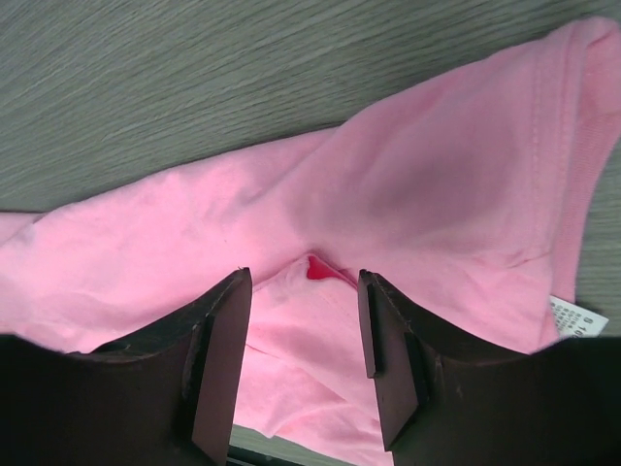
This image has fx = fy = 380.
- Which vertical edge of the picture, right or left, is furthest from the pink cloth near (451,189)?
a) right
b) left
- b)
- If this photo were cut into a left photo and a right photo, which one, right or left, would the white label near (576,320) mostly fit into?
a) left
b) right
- b)
